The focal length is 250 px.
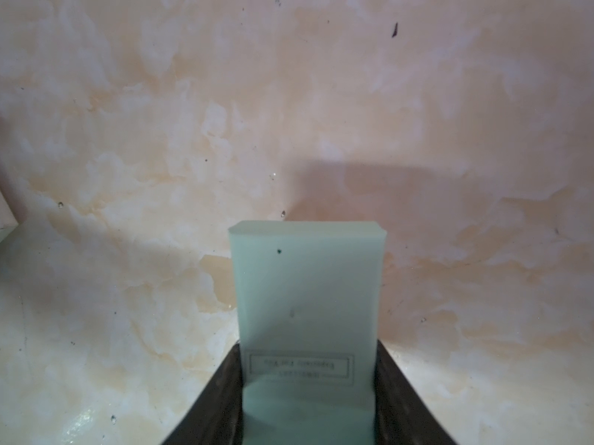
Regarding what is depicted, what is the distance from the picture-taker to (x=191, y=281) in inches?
5.70

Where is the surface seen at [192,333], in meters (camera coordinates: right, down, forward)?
(-0.059, 0.058, 0.147)

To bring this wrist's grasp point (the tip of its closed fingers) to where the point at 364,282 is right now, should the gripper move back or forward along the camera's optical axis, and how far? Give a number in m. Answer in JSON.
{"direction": "back", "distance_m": 0.018}

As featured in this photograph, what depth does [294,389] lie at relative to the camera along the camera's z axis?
0.277 ft

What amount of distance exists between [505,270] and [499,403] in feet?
0.194

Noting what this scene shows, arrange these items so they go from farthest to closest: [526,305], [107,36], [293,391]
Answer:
[107,36], [526,305], [293,391]

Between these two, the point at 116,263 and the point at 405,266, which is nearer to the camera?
the point at 405,266

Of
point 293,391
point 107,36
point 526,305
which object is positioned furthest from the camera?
point 107,36

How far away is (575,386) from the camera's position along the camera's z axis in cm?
10.9

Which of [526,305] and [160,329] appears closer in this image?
[526,305]

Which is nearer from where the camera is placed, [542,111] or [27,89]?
[542,111]

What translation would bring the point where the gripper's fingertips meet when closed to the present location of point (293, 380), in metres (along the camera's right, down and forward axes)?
(-0.006, 0.001, -0.013)

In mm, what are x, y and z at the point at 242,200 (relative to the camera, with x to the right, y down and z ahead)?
(-29, -11, 136)

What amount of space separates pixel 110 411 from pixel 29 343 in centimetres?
6.8

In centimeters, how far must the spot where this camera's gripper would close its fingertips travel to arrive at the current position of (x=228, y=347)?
6.5

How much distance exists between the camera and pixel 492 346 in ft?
0.377

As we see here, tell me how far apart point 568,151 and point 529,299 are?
0.064m

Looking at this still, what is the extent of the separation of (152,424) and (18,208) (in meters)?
0.151

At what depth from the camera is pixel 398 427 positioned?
0.228ft

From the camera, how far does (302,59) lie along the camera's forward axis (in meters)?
0.124

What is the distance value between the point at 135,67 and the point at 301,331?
160 millimetres

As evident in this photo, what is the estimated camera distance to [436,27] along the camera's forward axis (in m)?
0.111

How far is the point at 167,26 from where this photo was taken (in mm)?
138

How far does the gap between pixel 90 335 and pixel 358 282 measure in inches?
6.83

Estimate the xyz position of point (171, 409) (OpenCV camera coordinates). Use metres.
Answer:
(-0.072, 0.101, 0.152)

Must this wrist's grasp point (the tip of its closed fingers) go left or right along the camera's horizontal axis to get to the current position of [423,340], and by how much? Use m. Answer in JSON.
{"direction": "right", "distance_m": 0.057}

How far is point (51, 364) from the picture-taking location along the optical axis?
16.9cm
